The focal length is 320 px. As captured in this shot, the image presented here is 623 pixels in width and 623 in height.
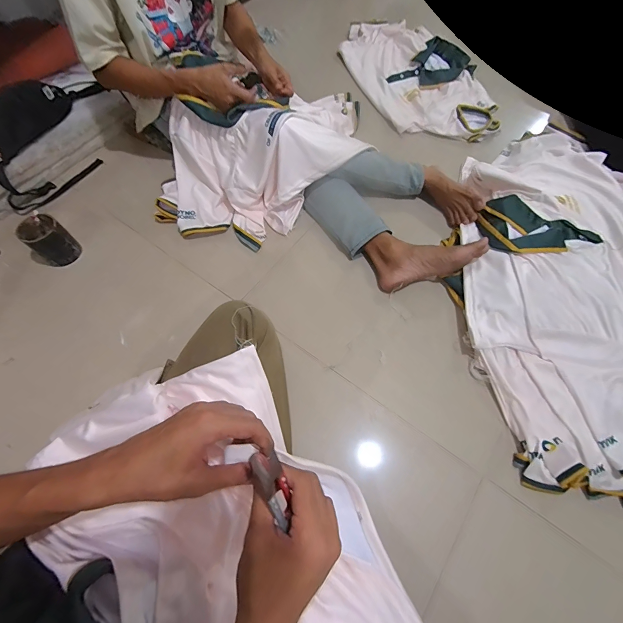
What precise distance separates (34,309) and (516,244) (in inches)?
43.68

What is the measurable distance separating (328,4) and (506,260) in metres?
2.037

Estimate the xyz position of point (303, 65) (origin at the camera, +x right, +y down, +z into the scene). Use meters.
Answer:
(-0.053, -1.576, 2.034)

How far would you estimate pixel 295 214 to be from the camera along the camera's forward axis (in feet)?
2.697

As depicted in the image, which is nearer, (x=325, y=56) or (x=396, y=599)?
(x=396, y=599)

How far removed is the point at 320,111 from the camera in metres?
0.888

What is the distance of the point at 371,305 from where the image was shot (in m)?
0.743

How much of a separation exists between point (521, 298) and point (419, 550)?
1.722 feet

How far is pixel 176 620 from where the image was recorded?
0.986ft

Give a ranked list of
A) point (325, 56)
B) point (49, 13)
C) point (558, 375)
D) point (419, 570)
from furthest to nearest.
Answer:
point (325, 56), point (49, 13), point (558, 375), point (419, 570)

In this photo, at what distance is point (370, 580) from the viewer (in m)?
0.451

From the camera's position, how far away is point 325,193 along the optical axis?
790 millimetres

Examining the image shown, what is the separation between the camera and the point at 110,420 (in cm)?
40.5

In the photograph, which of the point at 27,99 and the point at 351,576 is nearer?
the point at 351,576

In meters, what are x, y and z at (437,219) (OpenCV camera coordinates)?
(0.345, -0.251, 0.868)

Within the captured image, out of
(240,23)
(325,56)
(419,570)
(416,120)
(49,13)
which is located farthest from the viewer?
(325,56)

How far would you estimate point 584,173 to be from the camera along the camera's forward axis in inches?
31.91

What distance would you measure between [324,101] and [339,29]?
54.82 inches

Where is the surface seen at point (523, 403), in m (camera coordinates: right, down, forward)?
(0.407, 0.176, 0.610)

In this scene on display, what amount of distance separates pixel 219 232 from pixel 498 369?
28.25 inches

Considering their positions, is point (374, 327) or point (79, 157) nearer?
point (374, 327)

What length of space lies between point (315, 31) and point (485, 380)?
88.85 inches

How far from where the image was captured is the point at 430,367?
2.235ft
